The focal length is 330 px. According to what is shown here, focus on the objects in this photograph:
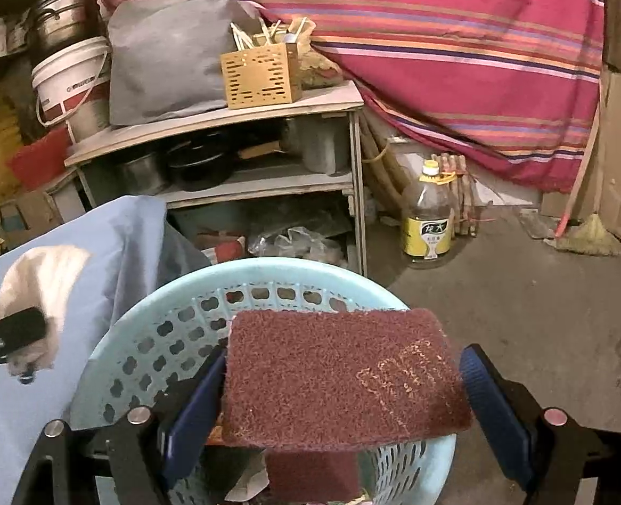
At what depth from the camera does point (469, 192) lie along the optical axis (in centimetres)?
107.1

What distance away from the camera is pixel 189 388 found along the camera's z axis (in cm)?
8.8

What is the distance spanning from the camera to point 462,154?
102.9 cm

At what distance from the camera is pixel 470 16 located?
71.4cm

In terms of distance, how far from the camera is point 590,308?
745 millimetres

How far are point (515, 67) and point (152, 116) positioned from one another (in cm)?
110.7

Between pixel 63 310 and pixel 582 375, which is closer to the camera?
pixel 63 310

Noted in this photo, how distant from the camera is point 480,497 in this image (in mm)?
444

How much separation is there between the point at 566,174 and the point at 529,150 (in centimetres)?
24.7

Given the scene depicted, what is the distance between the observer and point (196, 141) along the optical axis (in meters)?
0.805

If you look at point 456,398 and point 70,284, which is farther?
point 70,284

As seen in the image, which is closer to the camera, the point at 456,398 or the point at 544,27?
the point at 456,398

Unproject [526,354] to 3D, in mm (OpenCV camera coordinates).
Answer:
(554, 263, 687)

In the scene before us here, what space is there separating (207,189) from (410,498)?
32.09 inches

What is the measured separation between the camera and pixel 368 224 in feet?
3.780

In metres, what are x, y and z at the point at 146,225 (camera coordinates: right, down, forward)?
(-0.246, -0.041, 0.449)

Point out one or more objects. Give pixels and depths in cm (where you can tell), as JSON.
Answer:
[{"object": "basket", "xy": [158, 308], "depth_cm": 25.1}, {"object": "mask", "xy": [46, 270]}, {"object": "oil bottle", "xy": [427, 222], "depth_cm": 90.5}]

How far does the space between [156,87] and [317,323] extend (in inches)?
32.25
